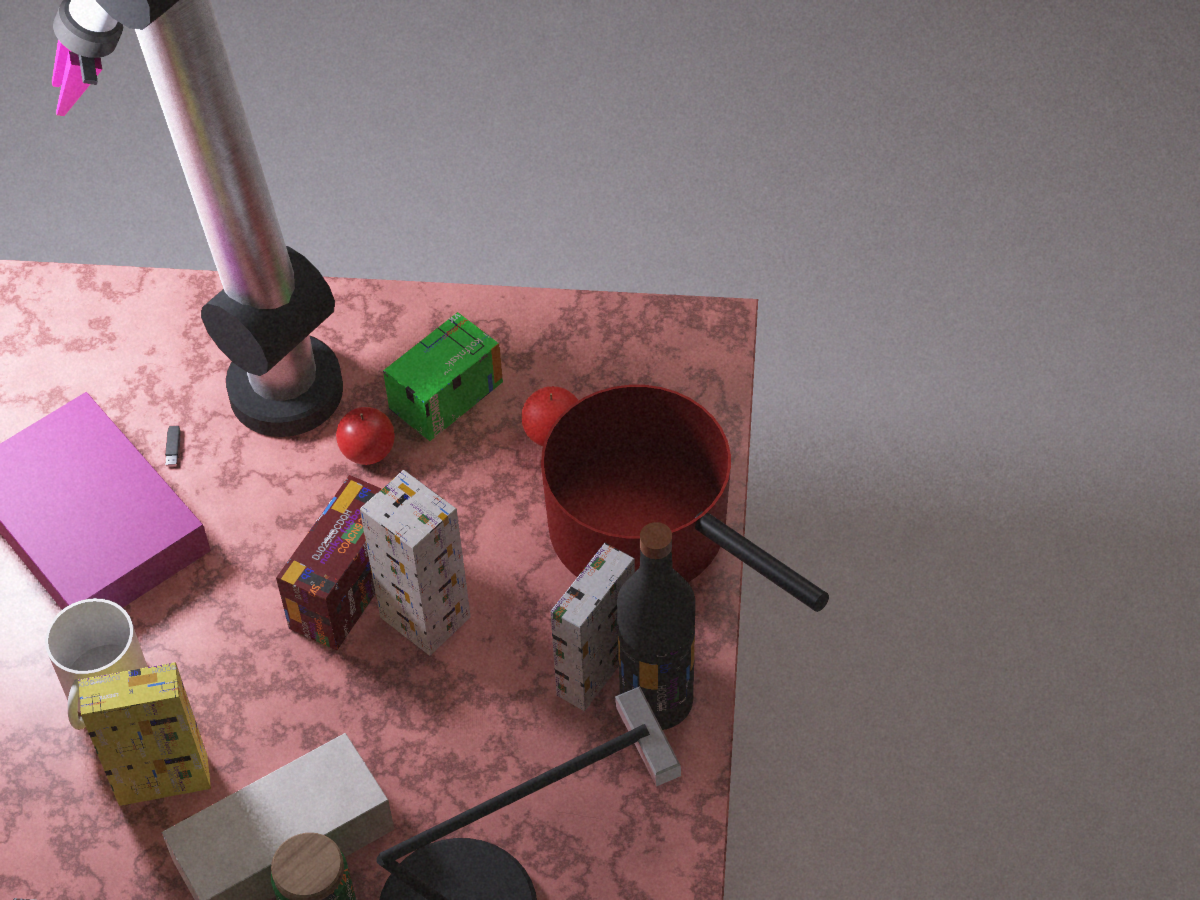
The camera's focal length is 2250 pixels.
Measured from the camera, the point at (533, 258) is 3.60 m away.
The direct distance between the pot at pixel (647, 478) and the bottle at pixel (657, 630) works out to 0.36 m.
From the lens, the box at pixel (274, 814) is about 2.19 m away.
